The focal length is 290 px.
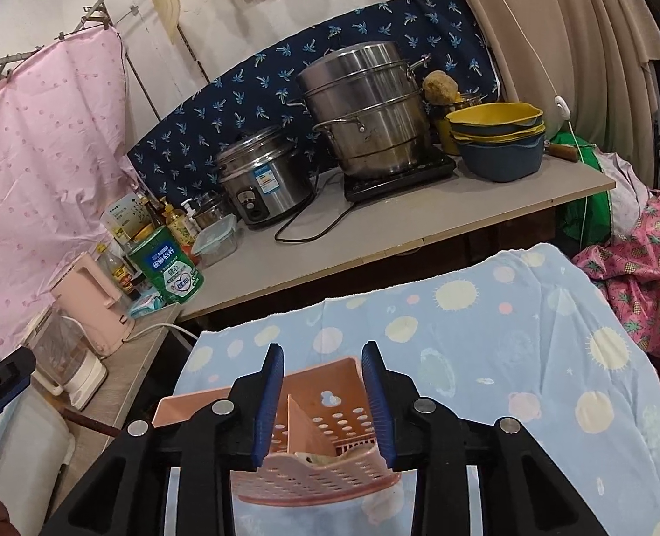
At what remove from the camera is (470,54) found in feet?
2.093

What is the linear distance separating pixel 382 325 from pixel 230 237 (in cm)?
54.0

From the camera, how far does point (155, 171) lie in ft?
3.354

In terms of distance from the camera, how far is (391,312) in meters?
0.405

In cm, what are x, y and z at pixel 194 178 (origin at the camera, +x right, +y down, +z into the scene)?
(-55.3, -37.3, 106.0)

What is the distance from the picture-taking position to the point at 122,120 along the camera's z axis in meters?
0.875

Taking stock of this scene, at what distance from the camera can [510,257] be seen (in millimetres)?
401

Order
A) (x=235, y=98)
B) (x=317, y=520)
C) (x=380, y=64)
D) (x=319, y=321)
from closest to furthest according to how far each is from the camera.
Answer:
(x=317, y=520) < (x=319, y=321) < (x=380, y=64) < (x=235, y=98)

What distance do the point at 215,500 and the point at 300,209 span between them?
2.706 ft

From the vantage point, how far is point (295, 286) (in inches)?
22.31

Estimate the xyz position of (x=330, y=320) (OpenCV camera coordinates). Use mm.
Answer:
(2, 81, 437)

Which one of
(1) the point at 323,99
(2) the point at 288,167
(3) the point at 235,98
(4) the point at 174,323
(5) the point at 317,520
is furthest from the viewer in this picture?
(3) the point at 235,98

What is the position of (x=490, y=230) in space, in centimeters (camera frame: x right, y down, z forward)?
(37.1, -9.1, 59.4)

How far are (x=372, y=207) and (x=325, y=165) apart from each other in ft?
1.517

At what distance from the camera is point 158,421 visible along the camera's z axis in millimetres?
196

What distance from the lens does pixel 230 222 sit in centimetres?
81.8

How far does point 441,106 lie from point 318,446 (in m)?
0.810

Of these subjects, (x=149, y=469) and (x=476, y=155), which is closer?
(x=149, y=469)

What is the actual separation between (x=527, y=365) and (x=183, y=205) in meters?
1.169

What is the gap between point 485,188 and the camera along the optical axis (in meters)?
0.540

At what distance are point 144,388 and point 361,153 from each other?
2.564ft

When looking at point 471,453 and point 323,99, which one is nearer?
point 471,453

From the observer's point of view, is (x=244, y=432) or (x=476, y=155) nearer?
(x=244, y=432)
